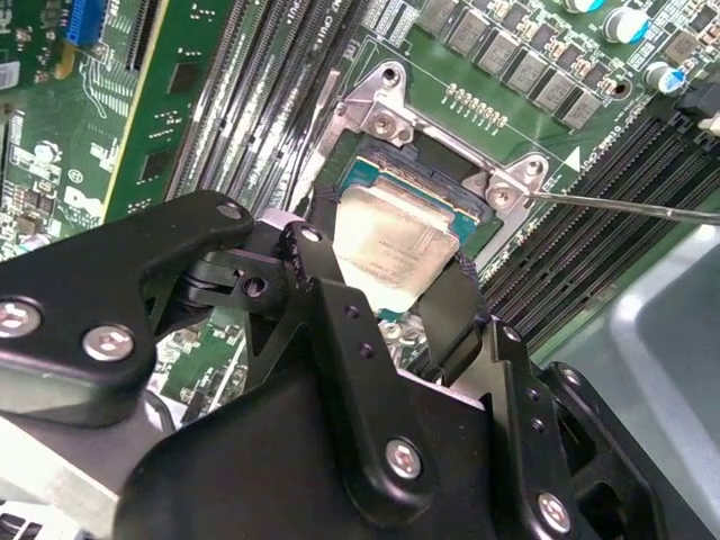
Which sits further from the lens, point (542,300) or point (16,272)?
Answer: Point (542,300)
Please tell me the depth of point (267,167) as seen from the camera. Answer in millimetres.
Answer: 153 millimetres
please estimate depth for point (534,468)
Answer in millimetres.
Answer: 74 millimetres
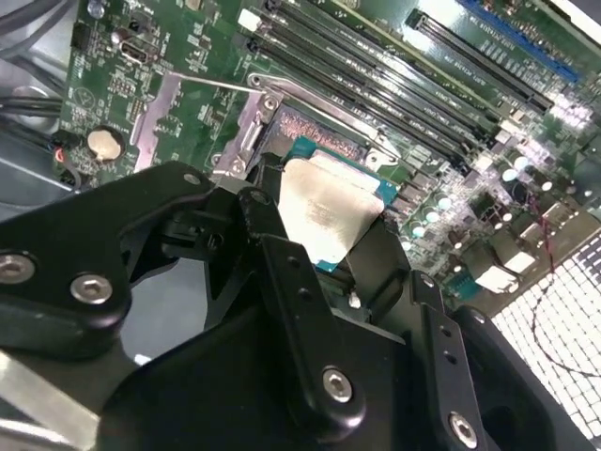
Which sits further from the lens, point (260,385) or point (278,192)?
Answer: Point (278,192)
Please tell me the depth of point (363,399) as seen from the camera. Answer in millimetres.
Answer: 62 millimetres
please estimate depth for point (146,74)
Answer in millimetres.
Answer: 208 millimetres
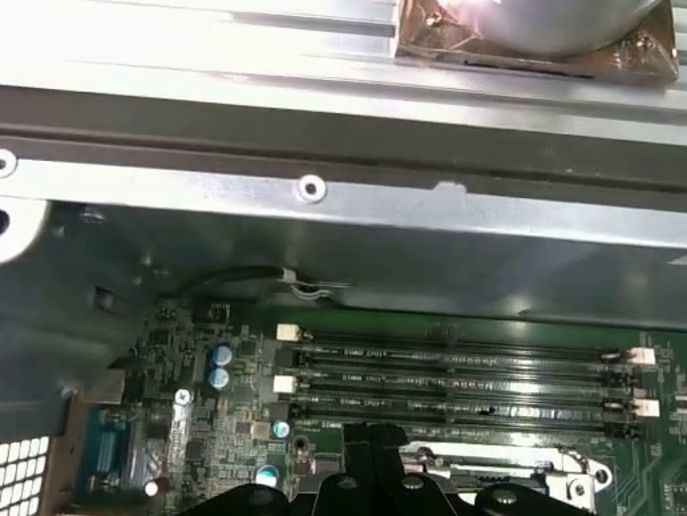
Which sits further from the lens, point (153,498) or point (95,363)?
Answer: Point (153,498)
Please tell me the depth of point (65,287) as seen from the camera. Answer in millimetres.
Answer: 123 millimetres
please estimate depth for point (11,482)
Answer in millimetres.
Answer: 155 millimetres
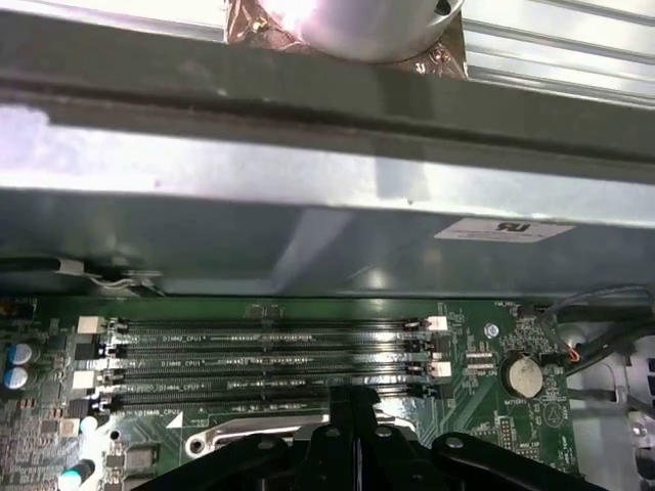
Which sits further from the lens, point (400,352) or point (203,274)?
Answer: Point (400,352)
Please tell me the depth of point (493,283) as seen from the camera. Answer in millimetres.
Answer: 174 millimetres
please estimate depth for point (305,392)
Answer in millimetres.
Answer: 182 millimetres
